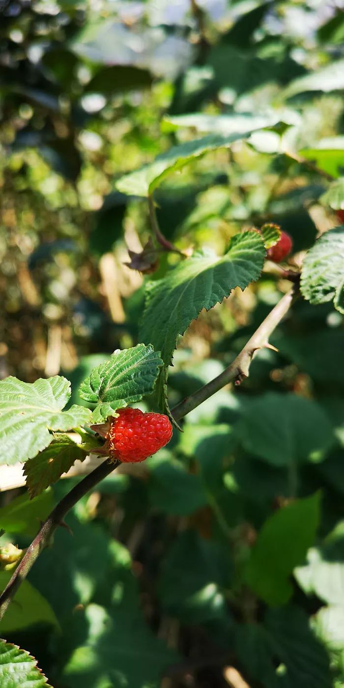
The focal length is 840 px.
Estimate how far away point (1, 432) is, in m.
0.180
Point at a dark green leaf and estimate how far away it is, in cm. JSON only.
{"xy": [197, 290], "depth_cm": 21.7}
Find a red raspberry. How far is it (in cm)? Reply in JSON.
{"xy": [137, 435], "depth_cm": 18.6}
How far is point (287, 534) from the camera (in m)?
0.318
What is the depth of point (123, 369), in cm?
19.7
